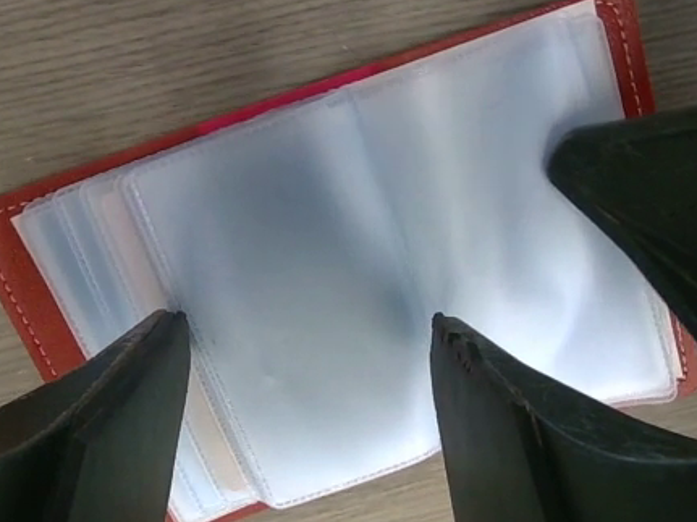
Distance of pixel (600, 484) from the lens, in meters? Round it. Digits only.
0.06
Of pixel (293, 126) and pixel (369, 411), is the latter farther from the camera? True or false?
true
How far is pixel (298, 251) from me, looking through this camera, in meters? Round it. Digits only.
0.15
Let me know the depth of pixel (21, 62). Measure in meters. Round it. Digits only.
0.14
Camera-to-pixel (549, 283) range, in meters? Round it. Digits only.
0.16
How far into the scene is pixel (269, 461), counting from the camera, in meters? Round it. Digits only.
0.17
